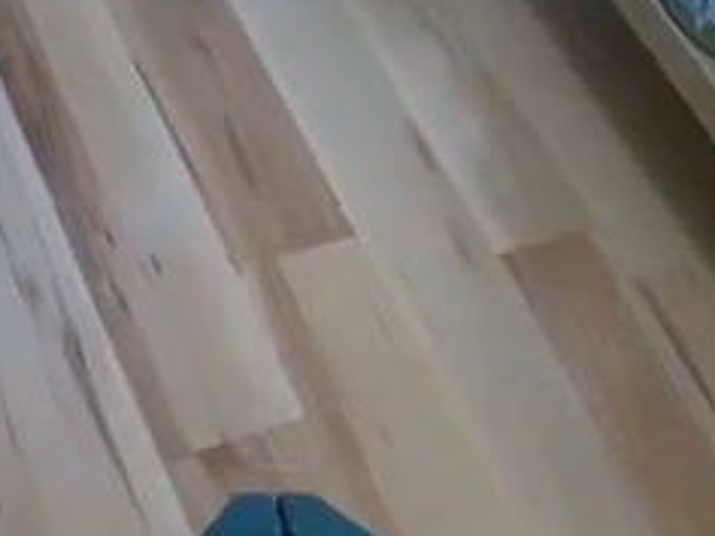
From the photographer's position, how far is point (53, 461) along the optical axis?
0.236 metres

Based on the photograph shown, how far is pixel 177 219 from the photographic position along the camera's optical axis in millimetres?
290

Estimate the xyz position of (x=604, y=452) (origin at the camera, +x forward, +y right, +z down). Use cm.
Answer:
(30.4, 7.2, 5.6)

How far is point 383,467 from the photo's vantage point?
27.2 centimetres

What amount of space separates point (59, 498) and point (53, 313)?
5.2 cm

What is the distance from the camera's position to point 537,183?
13.96 inches

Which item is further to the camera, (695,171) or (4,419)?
(695,171)

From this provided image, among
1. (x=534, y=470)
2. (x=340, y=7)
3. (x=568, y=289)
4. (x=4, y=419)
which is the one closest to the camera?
(x=4, y=419)

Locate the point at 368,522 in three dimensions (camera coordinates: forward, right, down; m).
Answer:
(0.262, 0.002, 0.068)

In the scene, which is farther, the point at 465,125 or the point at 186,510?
the point at 465,125

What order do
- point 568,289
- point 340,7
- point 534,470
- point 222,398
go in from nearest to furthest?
point 222,398 → point 534,470 → point 568,289 → point 340,7

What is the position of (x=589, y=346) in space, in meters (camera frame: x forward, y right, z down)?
(0.324, 0.071, 0.026)

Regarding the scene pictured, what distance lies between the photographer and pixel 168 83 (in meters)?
0.317

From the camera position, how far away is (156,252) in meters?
0.281

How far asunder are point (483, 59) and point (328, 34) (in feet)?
0.196

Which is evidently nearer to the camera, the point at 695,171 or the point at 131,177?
the point at 131,177

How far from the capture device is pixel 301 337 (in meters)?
0.285

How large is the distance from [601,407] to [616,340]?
27 millimetres

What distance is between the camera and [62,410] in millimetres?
245

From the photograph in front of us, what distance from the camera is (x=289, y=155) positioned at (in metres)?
0.319

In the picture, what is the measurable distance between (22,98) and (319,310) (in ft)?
0.362

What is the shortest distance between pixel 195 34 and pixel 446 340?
5.18 inches

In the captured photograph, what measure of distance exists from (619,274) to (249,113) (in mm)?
134
